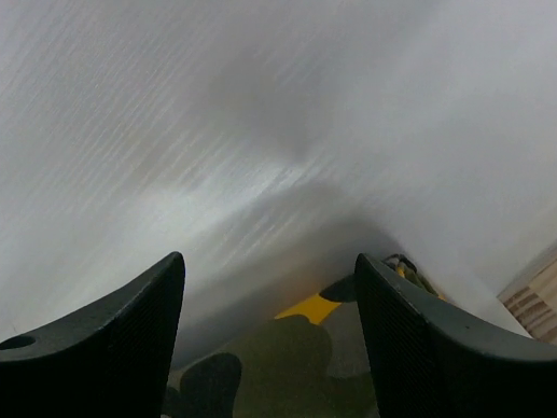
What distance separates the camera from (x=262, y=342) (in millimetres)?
209

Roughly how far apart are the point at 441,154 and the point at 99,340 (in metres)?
0.159

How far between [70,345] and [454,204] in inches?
6.94

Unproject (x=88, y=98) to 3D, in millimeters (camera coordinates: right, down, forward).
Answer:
(-69, -40, 154)

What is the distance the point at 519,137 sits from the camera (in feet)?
0.619

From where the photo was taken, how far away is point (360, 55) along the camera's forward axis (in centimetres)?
16.2

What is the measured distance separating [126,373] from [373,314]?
0.245 ft

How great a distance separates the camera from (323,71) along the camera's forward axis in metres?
0.162

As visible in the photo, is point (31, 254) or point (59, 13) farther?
point (31, 254)

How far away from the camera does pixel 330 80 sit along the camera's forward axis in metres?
0.164

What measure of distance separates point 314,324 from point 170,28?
0.144 meters

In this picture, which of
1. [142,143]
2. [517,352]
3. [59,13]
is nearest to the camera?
[517,352]

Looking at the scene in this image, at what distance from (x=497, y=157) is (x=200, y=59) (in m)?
0.137

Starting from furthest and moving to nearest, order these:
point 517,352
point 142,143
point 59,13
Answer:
point 142,143 > point 59,13 > point 517,352

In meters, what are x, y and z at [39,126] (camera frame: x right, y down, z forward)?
(-0.089, -0.031, 0.156)

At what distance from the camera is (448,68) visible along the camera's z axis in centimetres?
16.9

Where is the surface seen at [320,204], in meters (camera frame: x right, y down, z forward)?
(0.019, -0.002, 0.189)

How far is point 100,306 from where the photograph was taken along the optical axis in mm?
99

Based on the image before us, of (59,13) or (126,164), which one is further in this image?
(126,164)

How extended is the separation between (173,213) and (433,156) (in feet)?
0.381

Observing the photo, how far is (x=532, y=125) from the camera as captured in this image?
0.614ft

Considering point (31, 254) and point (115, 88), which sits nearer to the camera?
point (115, 88)

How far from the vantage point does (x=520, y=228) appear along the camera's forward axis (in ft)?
0.701
